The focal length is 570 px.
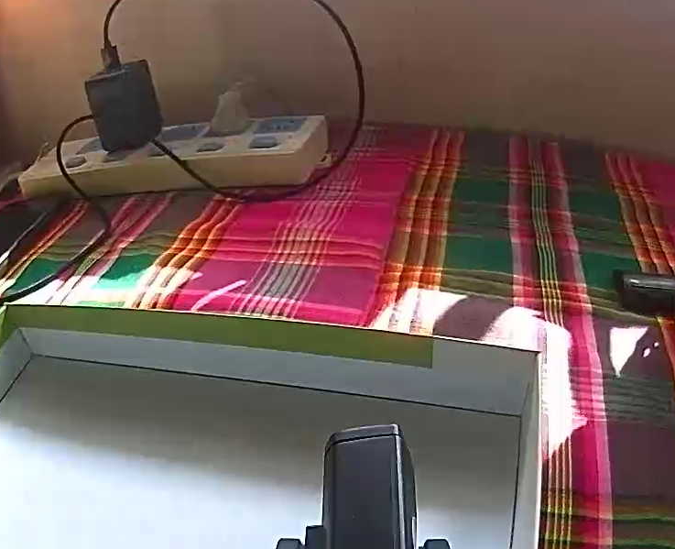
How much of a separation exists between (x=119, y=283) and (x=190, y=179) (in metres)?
0.118

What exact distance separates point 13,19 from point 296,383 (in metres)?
0.521

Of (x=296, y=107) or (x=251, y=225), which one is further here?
(x=296, y=107)

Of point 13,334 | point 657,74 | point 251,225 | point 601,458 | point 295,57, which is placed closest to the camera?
point 601,458

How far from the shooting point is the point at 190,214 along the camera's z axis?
36.8 cm

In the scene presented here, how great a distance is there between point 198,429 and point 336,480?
0.116 metres

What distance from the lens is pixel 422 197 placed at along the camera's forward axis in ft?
1.178

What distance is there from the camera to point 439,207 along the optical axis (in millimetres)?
347

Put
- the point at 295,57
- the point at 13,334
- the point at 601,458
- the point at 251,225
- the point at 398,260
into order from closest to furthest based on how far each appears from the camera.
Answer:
the point at 601,458
the point at 13,334
the point at 398,260
the point at 251,225
the point at 295,57

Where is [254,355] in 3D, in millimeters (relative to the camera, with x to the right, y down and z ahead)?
(-33, 31, 219)

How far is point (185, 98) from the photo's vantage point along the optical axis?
49.9cm

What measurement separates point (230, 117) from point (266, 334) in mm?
258

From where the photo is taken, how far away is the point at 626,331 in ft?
0.798

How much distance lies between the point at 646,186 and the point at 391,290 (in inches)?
9.18

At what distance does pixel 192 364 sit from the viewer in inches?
9.10

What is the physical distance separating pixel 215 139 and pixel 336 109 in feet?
0.384

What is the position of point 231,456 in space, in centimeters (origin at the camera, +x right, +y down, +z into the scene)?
(-4.0, 6.7, 19.9)

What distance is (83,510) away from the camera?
18.5cm

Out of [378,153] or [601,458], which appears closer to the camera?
[601,458]

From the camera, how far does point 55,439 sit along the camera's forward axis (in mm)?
215

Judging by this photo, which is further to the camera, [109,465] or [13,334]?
[13,334]

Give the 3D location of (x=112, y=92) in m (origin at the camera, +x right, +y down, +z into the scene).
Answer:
(-0.171, -0.149, 0.399)

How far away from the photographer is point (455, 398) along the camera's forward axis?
0.666 feet
